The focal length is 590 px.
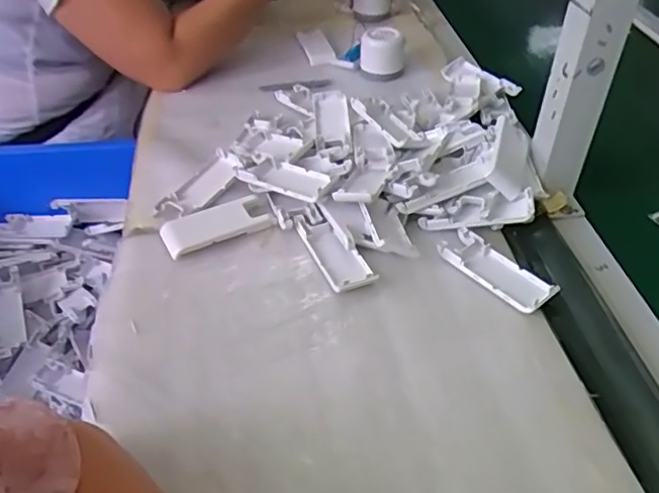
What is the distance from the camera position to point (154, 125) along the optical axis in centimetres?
68.9

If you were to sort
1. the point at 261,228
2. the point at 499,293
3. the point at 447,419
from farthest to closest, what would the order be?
1. the point at 261,228
2. the point at 499,293
3. the point at 447,419

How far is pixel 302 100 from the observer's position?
2.460 feet

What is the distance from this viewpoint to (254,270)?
516 millimetres

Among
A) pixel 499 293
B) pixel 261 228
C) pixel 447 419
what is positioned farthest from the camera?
pixel 261 228

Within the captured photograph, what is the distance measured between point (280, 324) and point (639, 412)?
0.275 meters

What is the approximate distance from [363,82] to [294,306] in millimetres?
415

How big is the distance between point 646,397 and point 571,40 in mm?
306

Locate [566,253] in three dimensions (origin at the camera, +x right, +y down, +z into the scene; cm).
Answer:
(21.2, 0.6, 52.4)

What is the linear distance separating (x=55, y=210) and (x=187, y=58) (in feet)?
0.898

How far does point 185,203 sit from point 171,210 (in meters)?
0.016

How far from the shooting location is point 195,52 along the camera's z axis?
76.1 cm

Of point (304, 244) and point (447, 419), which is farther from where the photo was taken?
point (304, 244)

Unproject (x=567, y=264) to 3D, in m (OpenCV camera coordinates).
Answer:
(0.211, 0.016, 0.519)

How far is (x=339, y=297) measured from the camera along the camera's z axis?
0.495m

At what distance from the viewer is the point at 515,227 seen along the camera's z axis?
558mm

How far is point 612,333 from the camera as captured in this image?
0.468 metres

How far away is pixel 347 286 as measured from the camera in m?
0.490

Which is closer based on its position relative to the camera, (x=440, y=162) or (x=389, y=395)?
(x=389, y=395)

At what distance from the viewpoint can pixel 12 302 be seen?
2.388ft

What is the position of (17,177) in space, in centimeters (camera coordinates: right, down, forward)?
(-40.8, -9.1, 76.5)

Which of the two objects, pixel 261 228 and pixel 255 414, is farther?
pixel 261 228

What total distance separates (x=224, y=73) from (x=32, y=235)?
339mm
